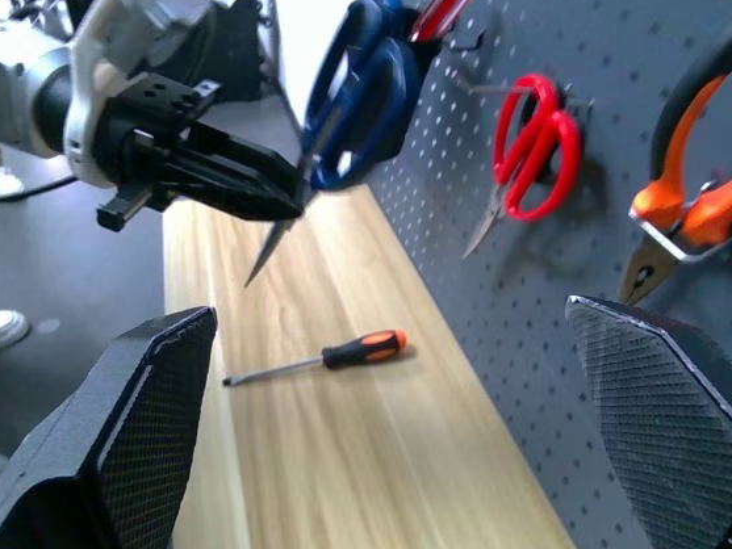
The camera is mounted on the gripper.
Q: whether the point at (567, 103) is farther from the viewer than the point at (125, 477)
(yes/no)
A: Yes
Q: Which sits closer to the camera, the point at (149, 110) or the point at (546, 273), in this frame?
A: The point at (149, 110)
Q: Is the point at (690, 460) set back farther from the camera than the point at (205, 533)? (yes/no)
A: No
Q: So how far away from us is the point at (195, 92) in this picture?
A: 30 centimetres
